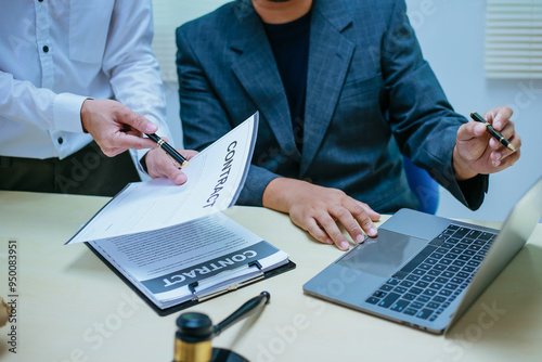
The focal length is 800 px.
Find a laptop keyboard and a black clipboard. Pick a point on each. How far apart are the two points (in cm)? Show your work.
Laptop keyboard: at (435, 274), depth ≈ 124.9 cm
Black clipboard: at (186, 302), depth ≈ 123.4 cm
Offset in the image plane ≈ 38.7 cm
Depth offset = 124.9 - 123.4 = 1.5 cm
Distance = √(offset in the image plane² + depth offset²) = √(38.7² + 1.5²) = 38.7 cm
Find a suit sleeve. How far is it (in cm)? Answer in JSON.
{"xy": [210, 115], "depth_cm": 183.8}
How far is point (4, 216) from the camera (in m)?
1.560
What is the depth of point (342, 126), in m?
1.800
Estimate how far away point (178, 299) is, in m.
1.223
